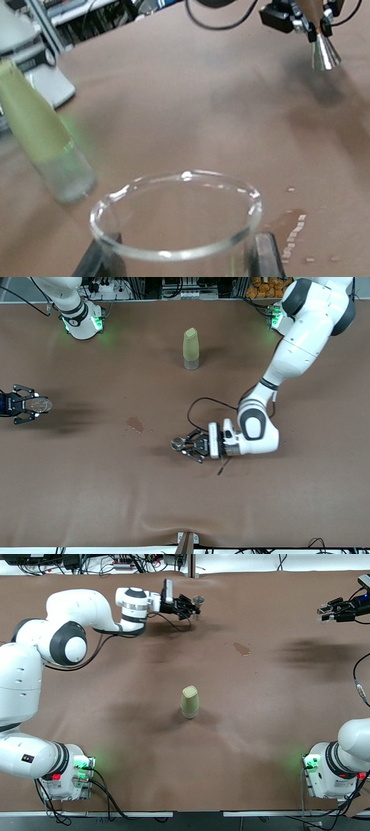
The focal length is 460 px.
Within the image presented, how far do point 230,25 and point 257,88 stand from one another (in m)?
0.433

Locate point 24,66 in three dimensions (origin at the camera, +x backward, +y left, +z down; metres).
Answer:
(-1.136, 0.389, -0.177)

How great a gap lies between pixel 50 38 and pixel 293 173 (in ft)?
4.828

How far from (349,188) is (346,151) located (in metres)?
0.070

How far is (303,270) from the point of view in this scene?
45.2 centimetres

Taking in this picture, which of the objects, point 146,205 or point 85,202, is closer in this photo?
point 146,205

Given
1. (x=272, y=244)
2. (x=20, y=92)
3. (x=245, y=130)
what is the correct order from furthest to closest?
(x=245, y=130), (x=20, y=92), (x=272, y=244)

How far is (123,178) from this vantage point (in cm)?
75.6

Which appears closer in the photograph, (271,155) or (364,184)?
(364,184)

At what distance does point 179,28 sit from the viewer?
1.433 metres

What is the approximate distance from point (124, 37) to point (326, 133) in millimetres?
1141

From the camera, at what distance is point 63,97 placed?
47.71 inches

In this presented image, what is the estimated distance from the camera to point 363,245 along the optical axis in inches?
17.45

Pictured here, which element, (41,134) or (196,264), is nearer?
(196,264)

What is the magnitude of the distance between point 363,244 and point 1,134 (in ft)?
3.347

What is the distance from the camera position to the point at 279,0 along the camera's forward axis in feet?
2.088

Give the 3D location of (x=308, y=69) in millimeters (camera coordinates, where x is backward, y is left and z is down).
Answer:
(-805, -221, -122)

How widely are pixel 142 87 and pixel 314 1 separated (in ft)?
1.903

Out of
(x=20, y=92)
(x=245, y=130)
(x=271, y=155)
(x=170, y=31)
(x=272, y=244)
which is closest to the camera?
(x=272, y=244)

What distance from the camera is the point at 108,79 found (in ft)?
4.175

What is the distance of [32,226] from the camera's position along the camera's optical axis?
750 mm

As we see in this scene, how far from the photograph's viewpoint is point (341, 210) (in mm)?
492

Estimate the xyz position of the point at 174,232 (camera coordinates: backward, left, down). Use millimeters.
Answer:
(-164, 3, 32)
